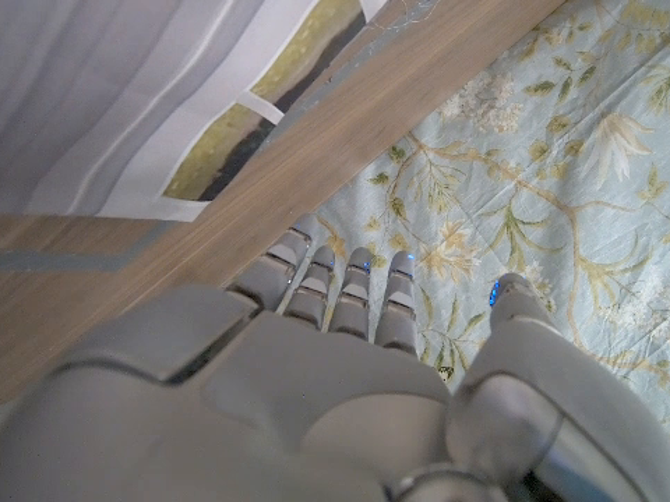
In three-dimensional space, how far apart are the surface at (586, 275) and the surface at (244, 131), in mm? Tell me briefly.
Answer: Straight line: 537 millimeters.
In three-dimensional space, how far apart are the surface at (25, 130) and the surface at (552, 18), in mm? Tell me briefly.
Answer: Straight line: 657 millimeters.
In three-dimensional space, how far apart are the surface at (9, 332) and the surface at (116, 43), in mm? Tell me briefly.
Answer: Straight line: 258 millimeters.
Please report the distance between the lens and the surface at (244, 131). In mm, please. Answer in a sentence.
Answer: The camera is 230 millimeters from the surface at (244, 131).
Which one is closer to the lens, the surface at (586, 275) or the surface at (9, 332), in this image? Answer in a sentence.
Answer: The surface at (9, 332) is in front.
distance camera the surface at (552, 18)
In mm, please. Tell me briefly.
Answer: Roughly 474 millimeters.
Which of the surface at (631, 46) or the surface at (25, 130) is the shorter distance from the camera? Tell me briefly.
Answer: Going with the surface at (25, 130).
